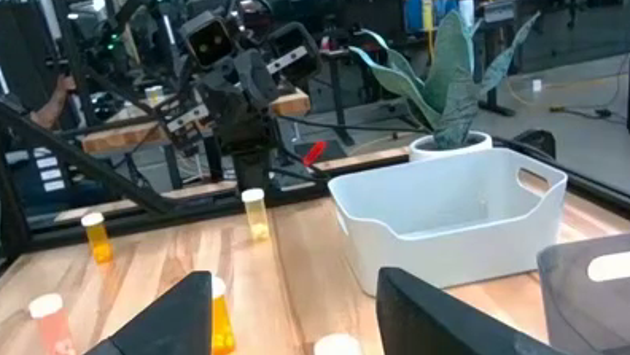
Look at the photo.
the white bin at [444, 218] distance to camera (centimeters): 56.7
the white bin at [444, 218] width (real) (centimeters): 18.0
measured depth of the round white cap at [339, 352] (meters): 0.309
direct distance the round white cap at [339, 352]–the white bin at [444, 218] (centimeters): 31.0
